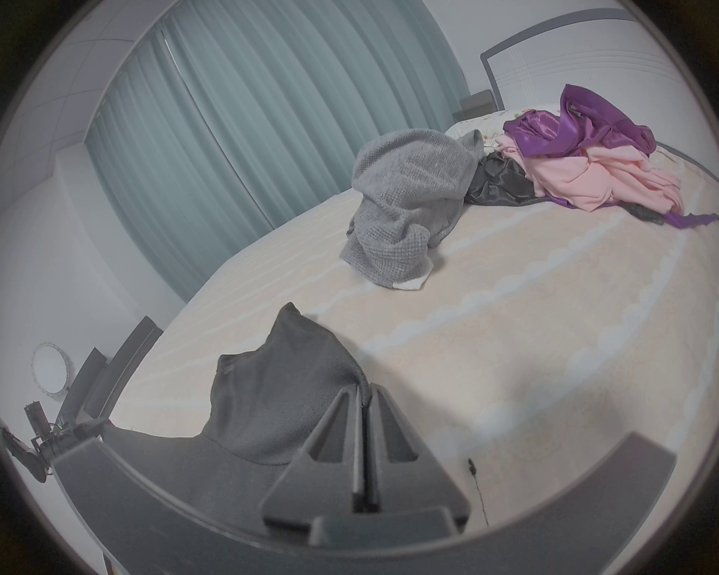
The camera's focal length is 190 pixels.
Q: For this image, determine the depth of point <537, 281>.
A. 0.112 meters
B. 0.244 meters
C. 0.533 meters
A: A
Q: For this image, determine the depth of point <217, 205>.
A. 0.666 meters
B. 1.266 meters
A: B
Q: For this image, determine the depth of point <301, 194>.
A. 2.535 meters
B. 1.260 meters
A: B
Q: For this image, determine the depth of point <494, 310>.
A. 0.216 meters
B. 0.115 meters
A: B
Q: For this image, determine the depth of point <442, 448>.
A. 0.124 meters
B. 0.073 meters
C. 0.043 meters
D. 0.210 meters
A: B
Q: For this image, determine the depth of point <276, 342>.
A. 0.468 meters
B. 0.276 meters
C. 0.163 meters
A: C
